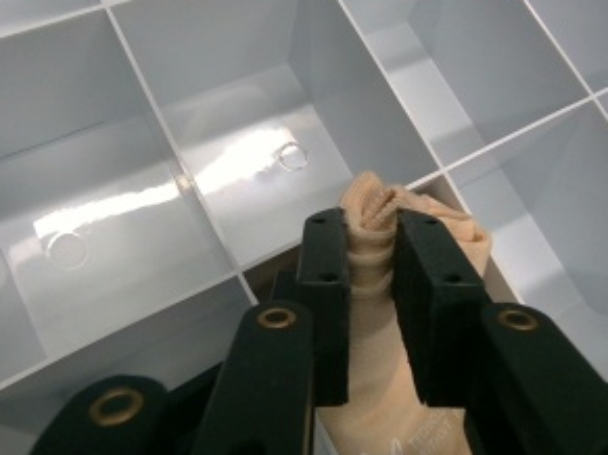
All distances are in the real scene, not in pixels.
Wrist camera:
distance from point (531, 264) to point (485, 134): 6 centimetres
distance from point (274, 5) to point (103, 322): 12 centimetres
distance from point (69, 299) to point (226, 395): 12 centimetres
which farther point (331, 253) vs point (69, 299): point (69, 299)
